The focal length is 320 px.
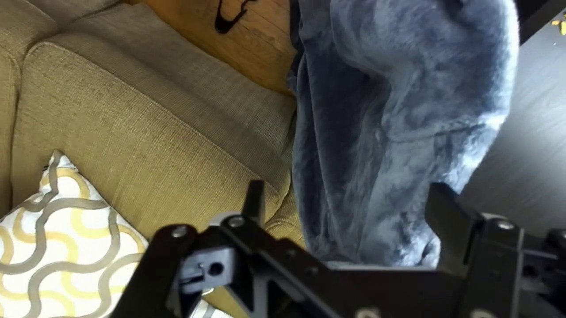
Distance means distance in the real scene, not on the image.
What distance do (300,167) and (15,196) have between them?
71.9 cm

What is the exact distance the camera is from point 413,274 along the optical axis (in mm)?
99

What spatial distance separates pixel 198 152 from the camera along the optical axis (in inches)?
25.65

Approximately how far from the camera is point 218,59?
1.002 m

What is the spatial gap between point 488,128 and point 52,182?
774 mm

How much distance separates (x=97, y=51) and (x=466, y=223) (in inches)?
27.88

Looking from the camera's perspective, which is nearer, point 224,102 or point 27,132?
point 27,132

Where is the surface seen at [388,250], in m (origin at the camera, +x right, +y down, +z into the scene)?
(0.072, 0.063, 0.228)

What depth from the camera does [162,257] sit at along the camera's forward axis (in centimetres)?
10.1

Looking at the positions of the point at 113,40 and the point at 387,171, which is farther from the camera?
the point at 113,40

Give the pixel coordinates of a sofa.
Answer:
[132,123]

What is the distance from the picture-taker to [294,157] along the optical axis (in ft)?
2.265

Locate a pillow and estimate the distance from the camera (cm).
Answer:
[58, 247], 66.4 cm

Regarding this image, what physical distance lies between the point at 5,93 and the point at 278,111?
0.614 metres

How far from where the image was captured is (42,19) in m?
0.660

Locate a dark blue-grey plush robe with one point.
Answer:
(376, 132)

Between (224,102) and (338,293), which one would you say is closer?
(338,293)

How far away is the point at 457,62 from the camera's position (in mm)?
179

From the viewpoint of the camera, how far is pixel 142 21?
90.8cm

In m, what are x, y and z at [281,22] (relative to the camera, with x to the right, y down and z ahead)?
(-0.013, -0.413, 0.970)
